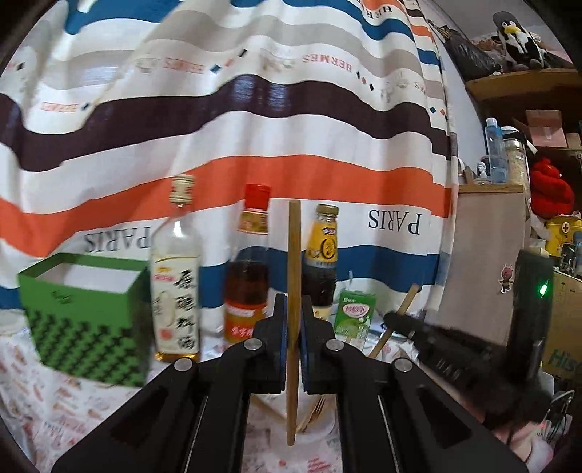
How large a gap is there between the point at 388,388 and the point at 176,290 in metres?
0.246

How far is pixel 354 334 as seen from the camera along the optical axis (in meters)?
0.361

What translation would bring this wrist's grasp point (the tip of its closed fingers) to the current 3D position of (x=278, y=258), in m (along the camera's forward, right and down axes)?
(0.199, -0.016, -0.011)

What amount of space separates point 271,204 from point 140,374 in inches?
11.60

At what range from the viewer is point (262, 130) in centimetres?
29.6

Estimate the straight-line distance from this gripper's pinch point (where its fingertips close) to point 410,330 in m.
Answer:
0.115

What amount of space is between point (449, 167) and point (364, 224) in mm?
234

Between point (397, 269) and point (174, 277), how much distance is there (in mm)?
324

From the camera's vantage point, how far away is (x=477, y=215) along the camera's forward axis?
1.032 ft

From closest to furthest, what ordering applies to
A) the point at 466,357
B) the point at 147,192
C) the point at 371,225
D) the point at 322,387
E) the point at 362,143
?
the point at 322,387, the point at 466,357, the point at 147,192, the point at 362,143, the point at 371,225

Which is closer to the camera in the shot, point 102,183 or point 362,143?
point 102,183

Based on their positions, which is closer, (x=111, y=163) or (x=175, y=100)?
(x=111, y=163)

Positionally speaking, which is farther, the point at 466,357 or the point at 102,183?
the point at 102,183

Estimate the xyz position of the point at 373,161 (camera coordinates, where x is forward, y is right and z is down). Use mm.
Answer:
(368, 153, -149)

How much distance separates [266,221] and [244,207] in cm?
3.4

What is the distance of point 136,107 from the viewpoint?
0.191 m

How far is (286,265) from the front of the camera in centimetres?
32.6

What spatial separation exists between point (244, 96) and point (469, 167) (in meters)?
0.466

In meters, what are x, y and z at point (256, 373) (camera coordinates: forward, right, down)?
(0.067, -0.012, 0.045)

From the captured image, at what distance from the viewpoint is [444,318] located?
35.9 centimetres

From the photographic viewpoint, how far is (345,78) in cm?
28.6

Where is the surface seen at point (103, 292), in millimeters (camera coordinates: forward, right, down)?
(157, -180, 48)

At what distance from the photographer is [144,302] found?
9.33 inches

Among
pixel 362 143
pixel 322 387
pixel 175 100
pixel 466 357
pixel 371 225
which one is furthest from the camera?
pixel 371 225

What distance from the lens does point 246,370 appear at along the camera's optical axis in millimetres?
66

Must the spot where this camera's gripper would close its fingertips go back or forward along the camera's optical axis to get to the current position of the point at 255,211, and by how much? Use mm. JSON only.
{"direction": "forward", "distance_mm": 150}

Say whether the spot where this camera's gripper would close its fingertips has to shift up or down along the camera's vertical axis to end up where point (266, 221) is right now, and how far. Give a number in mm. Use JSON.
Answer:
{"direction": "up", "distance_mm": 63}
